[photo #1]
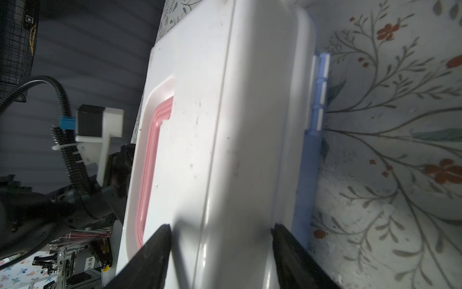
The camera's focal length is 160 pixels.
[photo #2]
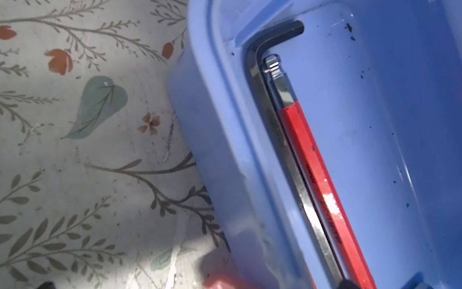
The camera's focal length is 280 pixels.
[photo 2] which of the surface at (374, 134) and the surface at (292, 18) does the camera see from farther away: the surface at (374, 134)
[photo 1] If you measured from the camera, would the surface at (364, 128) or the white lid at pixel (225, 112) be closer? the white lid at pixel (225, 112)
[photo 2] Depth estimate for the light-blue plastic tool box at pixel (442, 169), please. 7.8 inches
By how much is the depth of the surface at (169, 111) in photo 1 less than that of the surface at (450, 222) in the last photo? 2.9 inches
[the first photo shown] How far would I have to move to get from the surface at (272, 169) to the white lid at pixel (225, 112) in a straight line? 1.6 inches
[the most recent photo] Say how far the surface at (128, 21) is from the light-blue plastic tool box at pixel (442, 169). 8.2 inches
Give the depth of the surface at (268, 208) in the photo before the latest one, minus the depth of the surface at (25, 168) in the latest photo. -1.0 inches
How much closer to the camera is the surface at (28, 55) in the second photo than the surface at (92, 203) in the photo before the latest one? 4.1 inches
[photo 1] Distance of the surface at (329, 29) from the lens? 6.5 inches
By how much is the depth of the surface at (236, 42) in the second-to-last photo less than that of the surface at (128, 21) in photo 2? 2.4 inches
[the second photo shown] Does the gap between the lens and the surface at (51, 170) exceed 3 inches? yes
